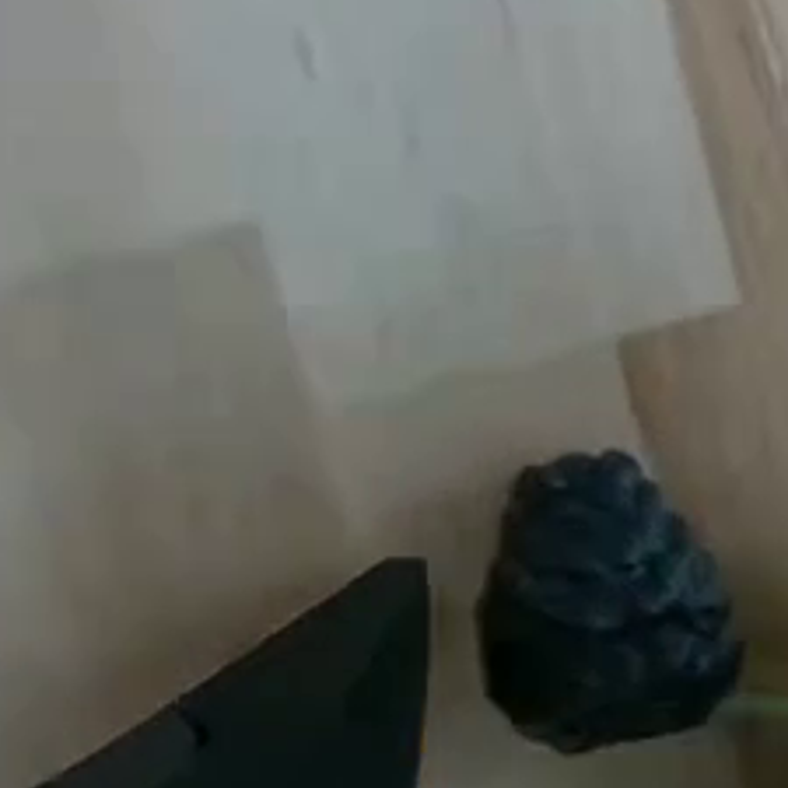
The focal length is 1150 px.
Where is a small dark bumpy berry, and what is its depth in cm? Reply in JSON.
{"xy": [611, 607], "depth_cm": 10.0}
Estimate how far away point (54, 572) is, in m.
0.110
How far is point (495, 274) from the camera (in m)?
0.111
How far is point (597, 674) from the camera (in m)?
0.100
